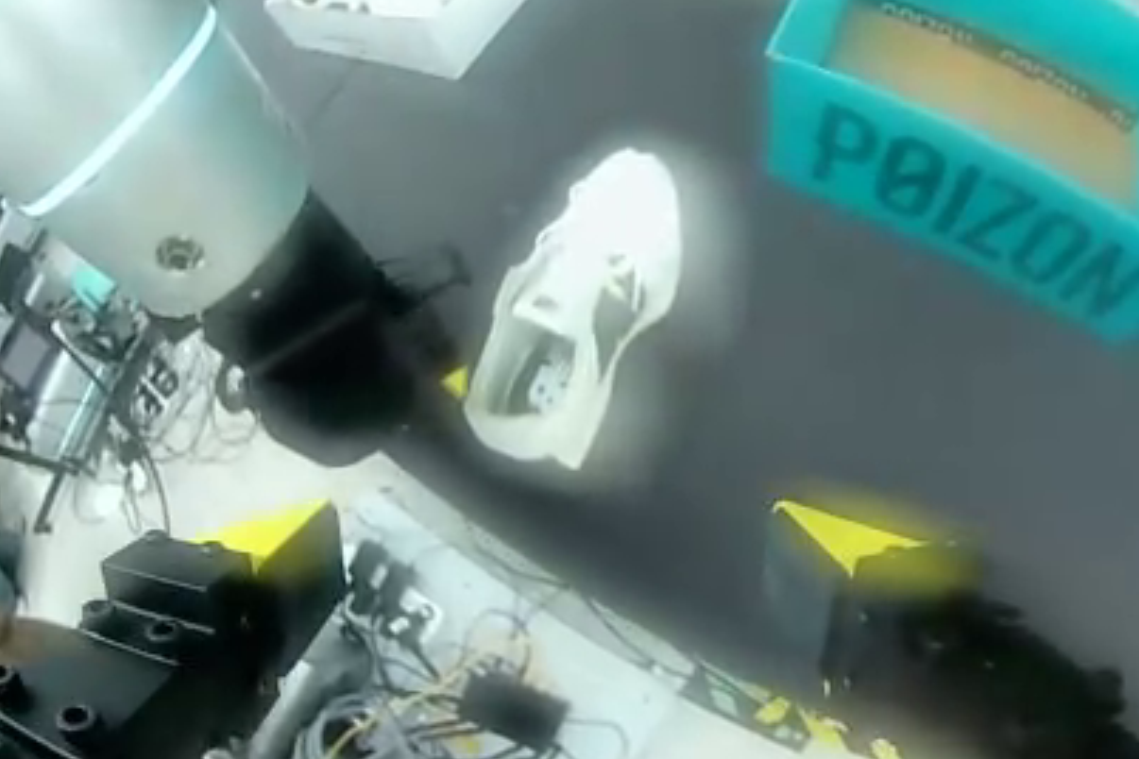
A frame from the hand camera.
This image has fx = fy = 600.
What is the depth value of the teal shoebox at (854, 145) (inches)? about 16.7 in
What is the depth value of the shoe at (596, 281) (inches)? about 17.6 in
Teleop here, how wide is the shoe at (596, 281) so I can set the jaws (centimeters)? about 11.4 cm
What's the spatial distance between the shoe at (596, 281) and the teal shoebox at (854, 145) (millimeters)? about 235 mm
